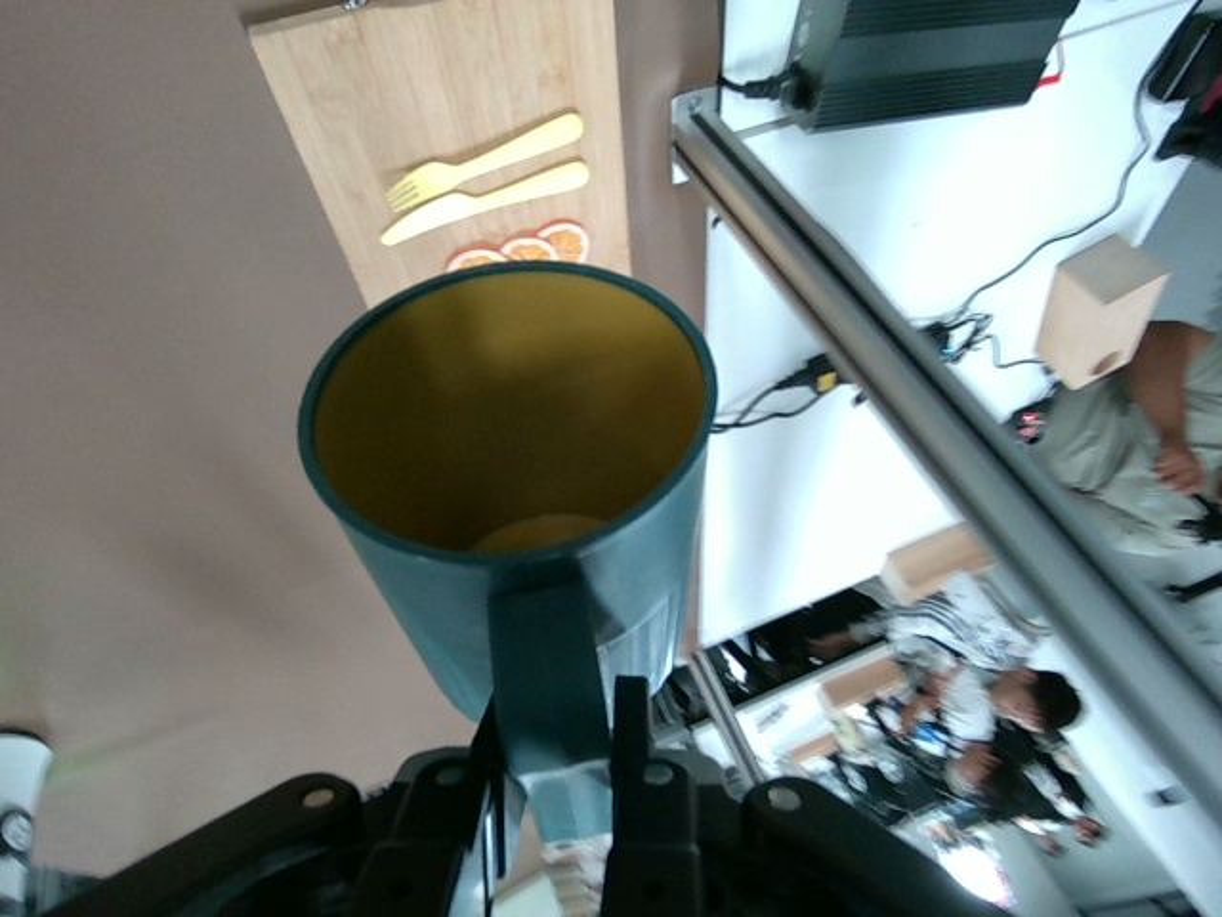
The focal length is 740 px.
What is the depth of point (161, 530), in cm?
74.9
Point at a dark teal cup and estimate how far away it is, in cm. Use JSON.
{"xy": [506, 421], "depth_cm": 19.1}
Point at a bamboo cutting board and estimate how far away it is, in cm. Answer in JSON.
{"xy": [384, 90], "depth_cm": 50.0}
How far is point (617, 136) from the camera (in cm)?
59.2
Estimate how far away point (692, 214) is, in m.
0.701
